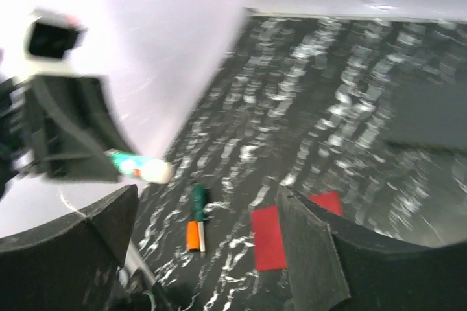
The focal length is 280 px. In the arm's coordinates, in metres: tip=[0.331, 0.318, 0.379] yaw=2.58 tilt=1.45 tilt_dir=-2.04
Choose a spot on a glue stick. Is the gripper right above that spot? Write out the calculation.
Glue stick: pixel (144, 168)
Going straight down, the gripper lands at: (371, 273)
Gap right in the image ~ -0.079 m
Gap up in the image ~ 0.049 m
Image right, in the arm's axes = (cos(yaw), sin(yaw)) = (cos(2.58), sin(2.58)) = (-0.846, 0.533)
Image up, in the arm's axes = (-sin(yaw), cos(yaw)) = (-0.533, -0.846)
Move = gap right * image right + gap up * image up = -0.079 * (-0.846, 0.533) + 0.049 * (-0.533, -0.846) = (0.041, -0.084) m
Target = tip + move = (0.331, 0.318) + (0.041, -0.084) = (0.372, 0.234) m
Distance to move = sqrt(0.041**2 + (-0.084)**2) = 0.093 m
Lined up (within 0.02 m)? 0.093 >= 0.02, so no
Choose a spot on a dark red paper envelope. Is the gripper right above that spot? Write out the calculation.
Dark red paper envelope: pixel (270, 259)
Going straight down, the gripper lands at: (371, 273)
Gap right in the image ~ -0.154 m
Gap up in the image ~ 0.039 m
Image right, in the arm's axes = (cos(yaw), sin(yaw)) = (cos(2.58), sin(2.58)) = (-0.846, 0.533)
Image up, in the arm's axes = (-sin(yaw), cos(yaw)) = (-0.533, -0.846)
Move = gap right * image right + gap up * image up = -0.154 * (-0.846, 0.533) + 0.039 * (-0.533, -0.846) = (0.109, -0.115) m
Target = tip + move = (0.331, 0.318) + (0.109, -0.115) = (0.440, 0.203) m
Distance to move = sqrt(0.109**2 + (-0.115)**2) = 0.158 m
Lined up (within 0.02 m)? 0.158 >= 0.02, so no
